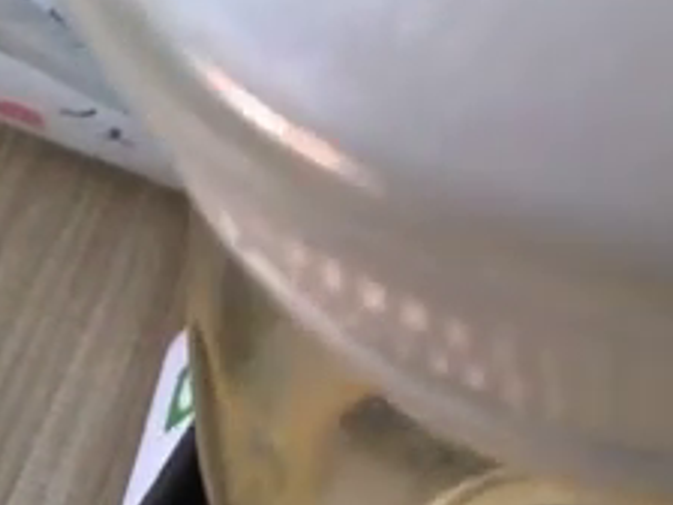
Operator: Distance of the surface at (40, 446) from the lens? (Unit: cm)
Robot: The depth at the surface at (40, 446) is 20.6 centimetres.
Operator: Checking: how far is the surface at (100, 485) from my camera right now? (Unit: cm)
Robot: The surface at (100, 485) lies at roughly 20.8 centimetres from the camera.
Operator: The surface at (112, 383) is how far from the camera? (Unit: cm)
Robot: The camera sees the surface at (112, 383) at a depth of 22.2 centimetres.
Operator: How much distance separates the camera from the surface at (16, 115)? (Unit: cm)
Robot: In camera coordinates, the surface at (16, 115) has a depth of 24.0 centimetres.
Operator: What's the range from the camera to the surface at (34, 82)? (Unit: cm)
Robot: The surface at (34, 82) is at a depth of 23.7 centimetres.
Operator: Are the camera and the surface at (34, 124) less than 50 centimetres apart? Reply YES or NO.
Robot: YES
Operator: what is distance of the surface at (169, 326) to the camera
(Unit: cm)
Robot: The camera is separated from the surface at (169, 326) by 23.9 centimetres.
